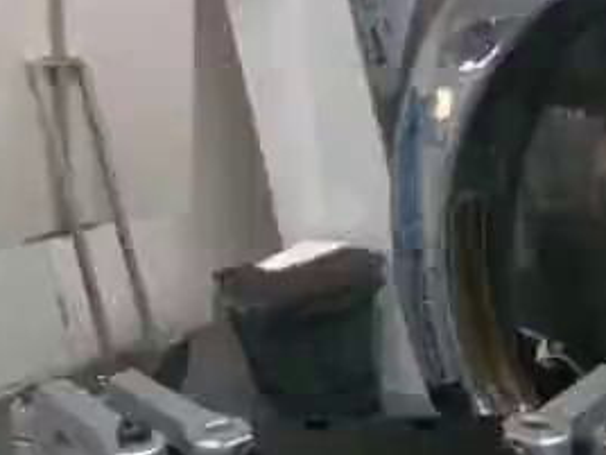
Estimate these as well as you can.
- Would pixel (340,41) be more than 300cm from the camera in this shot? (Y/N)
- N
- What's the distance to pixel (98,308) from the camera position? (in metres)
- 1.668m
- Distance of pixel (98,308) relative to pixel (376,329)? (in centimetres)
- 78.0cm
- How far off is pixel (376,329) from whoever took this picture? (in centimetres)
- 208.7cm
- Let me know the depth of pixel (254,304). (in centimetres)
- 198.4cm
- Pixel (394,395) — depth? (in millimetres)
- 2100mm
